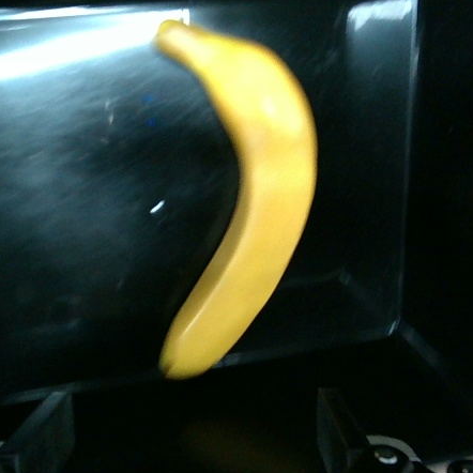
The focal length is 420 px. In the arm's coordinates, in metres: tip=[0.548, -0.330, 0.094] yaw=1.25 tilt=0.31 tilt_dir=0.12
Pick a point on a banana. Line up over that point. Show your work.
Banana: pixel (252, 215)
Spot straight below the gripper: (185, 298)
Error right in the image ~ 0.035 m
Error up in the image ~ 0.052 m
Image right, in the arm's axes = (cos(yaw), sin(yaw)) = (cos(1.25), sin(1.25)) = (0.315, 0.949)
Image up, in the arm's axes = (-sin(yaw), cos(yaw)) = (-0.949, 0.315)
Move = error right * image right + error up * image up = 0.035 * (0.315, 0.949) + 0.052 * (-0.949, 0.315) = (-0.038, 0.050) m
New position = tip + move = (0.548, -0.330) + (-0.038, 0.050) = (0.510, -0.280) m
Length of the move = sqrt((-0.038)**2 + 0.050**2) = 0.063 m
Lined up before the move (within 0.02 m)? 0.063 >= 0.02, so no
